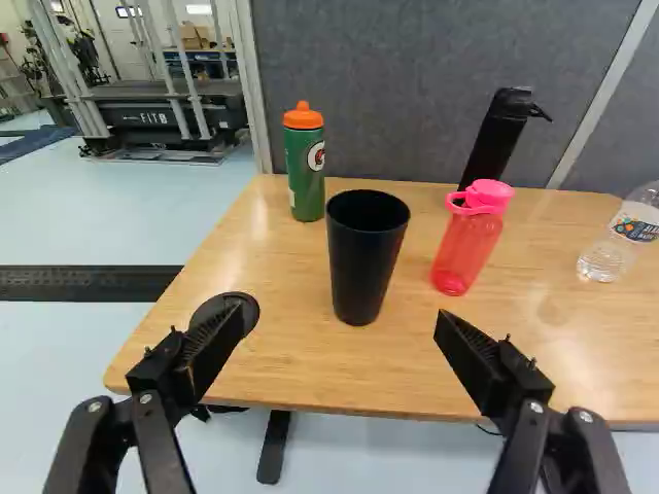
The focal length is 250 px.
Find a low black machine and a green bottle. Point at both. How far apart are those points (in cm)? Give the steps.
Low black machine: pixel (155, 139), depth: about 246.4 cm
Green bottle: pixel (306, 185), depth: about 47.7 cm
Offset across the image: about 208.7 cm
Depth offset = 246.4 - 47.7 = 198.7 cm
Straight-line distance = sqrt(offset across the image^2 + depth offset^2) = sqrt(208.7^2 + 198.7^2) = 288.2 cm
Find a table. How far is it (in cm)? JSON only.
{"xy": [279, 360], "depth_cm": 30.3}
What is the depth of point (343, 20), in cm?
52.2
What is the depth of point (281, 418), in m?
0.843
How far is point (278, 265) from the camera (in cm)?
43.2
